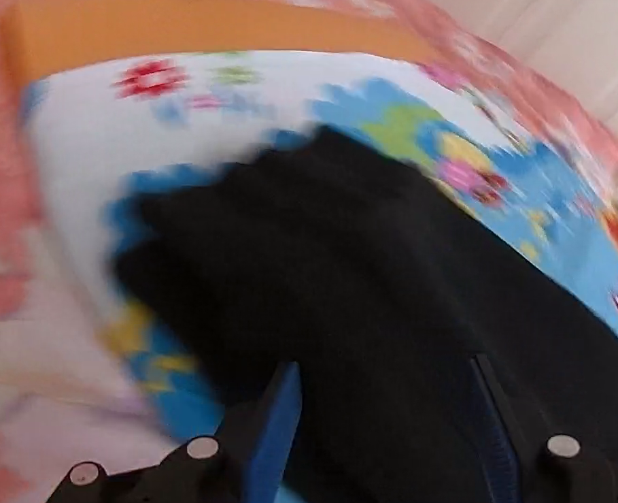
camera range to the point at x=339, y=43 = 43 centimeters.
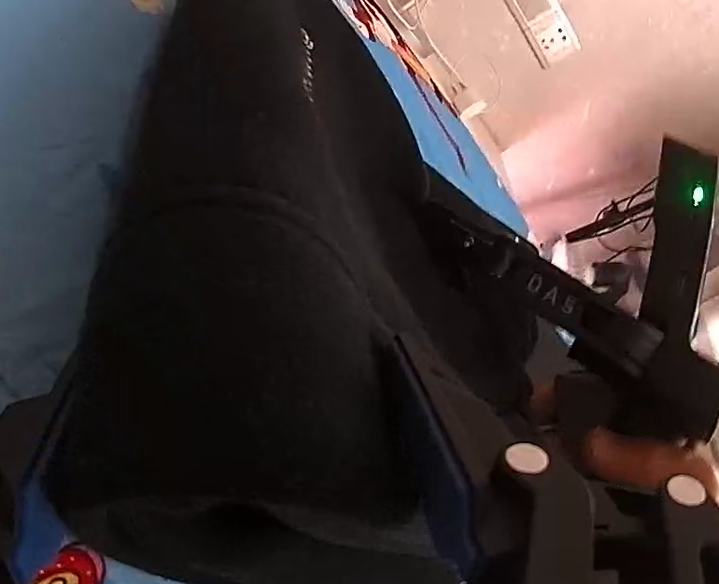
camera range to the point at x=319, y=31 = 21 centimeters.
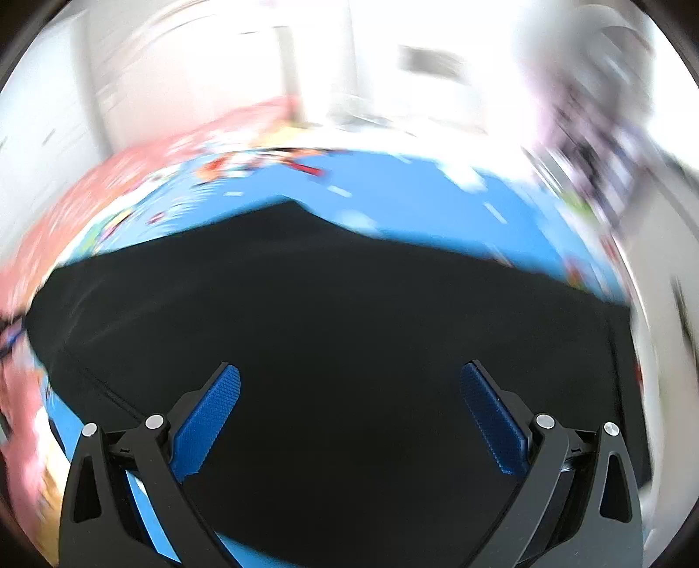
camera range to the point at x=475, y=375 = 9 centimeters.
